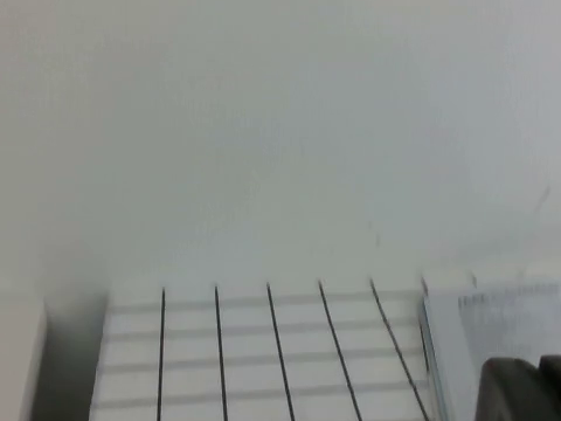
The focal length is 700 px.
The scene depth at point (66, 270) is 674 mm.
A straight line from point (66, 270) to point (293, 198) would be 231 mm long.
Point (156, 115) sits 593 mm from the camera.
Straight-line distance, point (156, 115) to point (534, 372): 519 mm.
